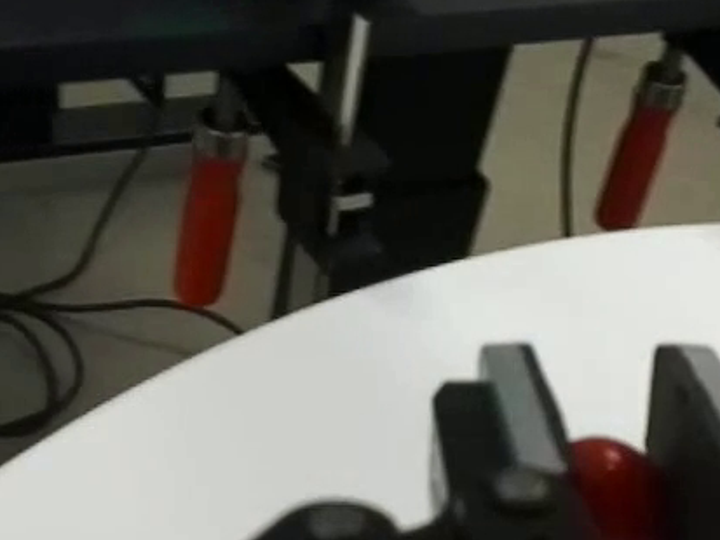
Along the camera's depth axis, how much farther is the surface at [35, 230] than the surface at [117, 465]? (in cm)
116.6 centimetres
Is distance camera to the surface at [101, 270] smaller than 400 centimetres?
yes
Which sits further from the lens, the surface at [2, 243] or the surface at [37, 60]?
the surface at [2, 243]
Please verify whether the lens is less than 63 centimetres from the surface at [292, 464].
yes
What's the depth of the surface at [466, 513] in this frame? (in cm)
12.5 centimetres
